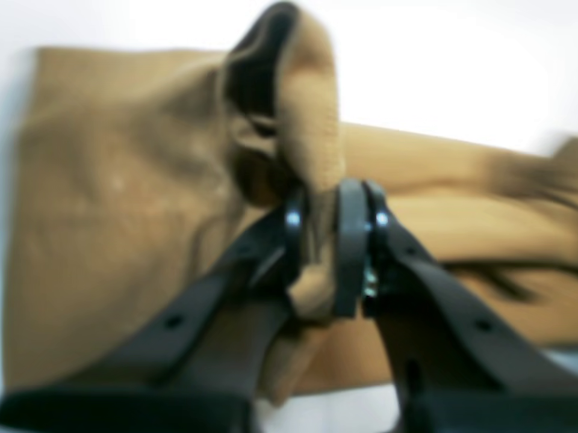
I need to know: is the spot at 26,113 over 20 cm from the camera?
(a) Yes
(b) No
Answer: (b)
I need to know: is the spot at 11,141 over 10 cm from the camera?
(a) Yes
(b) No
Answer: (a)
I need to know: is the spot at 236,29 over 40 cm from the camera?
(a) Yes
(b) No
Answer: (b)
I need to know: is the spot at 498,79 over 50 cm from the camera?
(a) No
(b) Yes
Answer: (a)
